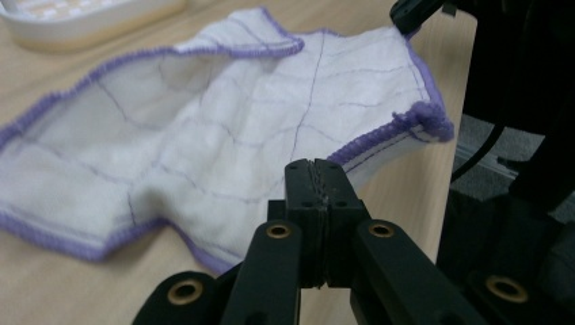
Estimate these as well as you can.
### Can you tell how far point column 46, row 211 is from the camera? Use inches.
around 5.3 inches

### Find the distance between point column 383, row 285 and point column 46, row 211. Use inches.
around 6.0 inches

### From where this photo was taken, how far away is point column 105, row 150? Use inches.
around 6.6 inches

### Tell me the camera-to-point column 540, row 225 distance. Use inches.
around 12.1 inches

